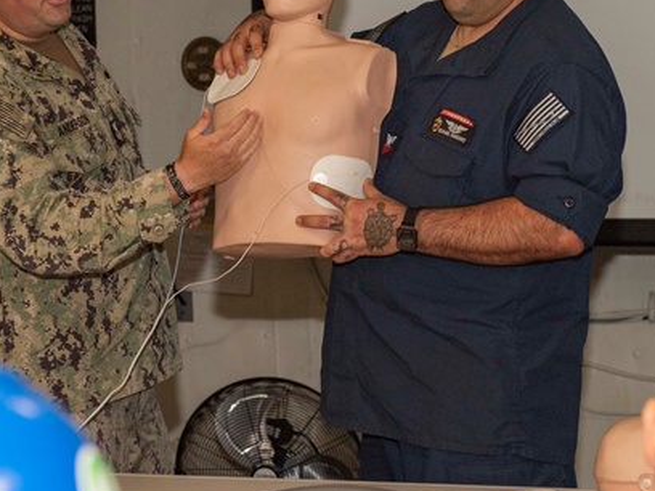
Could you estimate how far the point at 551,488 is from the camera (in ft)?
9.53

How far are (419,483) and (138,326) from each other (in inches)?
24.9

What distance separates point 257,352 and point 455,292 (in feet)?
6.89

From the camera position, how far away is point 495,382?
3.21 meters

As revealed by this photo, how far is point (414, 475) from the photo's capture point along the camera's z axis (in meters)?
3.35

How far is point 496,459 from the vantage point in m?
3.24

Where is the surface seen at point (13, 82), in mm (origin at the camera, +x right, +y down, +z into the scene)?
(-590, -307, 3032)

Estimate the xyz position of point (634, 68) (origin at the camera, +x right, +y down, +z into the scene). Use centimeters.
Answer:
(79, -46, 432)

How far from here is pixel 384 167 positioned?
3358 millimetres

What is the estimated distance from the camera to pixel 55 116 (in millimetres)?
3105

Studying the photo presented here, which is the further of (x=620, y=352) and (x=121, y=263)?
(x=620, y=352)

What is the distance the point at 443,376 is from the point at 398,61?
0.67 meters

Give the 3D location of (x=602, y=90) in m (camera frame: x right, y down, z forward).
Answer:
(0.52, -0.29, 3.16)

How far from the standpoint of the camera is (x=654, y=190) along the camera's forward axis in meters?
4.31

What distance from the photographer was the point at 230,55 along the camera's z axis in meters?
3.16

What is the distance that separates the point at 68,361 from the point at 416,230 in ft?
2.36

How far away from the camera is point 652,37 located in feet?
14.1

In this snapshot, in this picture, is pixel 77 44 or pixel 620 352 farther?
pixel 620 352

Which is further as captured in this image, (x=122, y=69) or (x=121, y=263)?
(x=122, y=69)

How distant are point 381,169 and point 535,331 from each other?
17.9 inches

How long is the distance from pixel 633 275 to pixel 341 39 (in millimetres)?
1989
